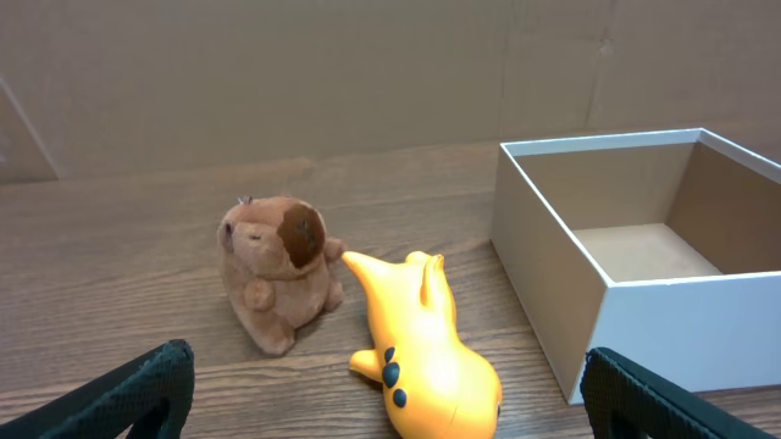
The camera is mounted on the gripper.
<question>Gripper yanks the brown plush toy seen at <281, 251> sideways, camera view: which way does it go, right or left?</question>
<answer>right</answer>
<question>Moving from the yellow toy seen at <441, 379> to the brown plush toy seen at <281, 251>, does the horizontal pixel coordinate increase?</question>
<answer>no</answer>
